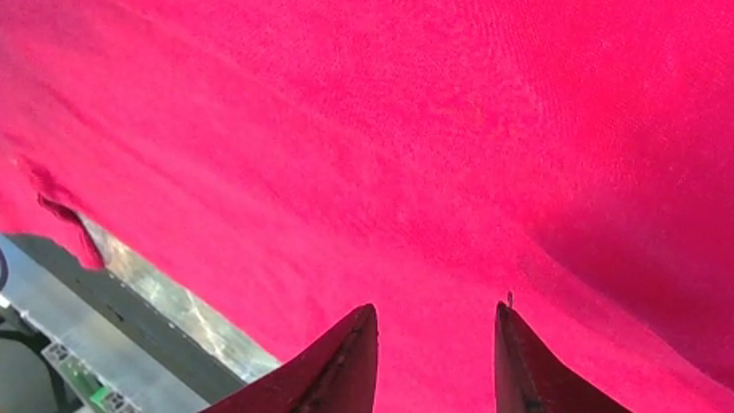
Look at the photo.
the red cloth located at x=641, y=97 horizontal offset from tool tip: right: 4 centimeters
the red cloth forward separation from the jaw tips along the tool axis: 2 centimeters
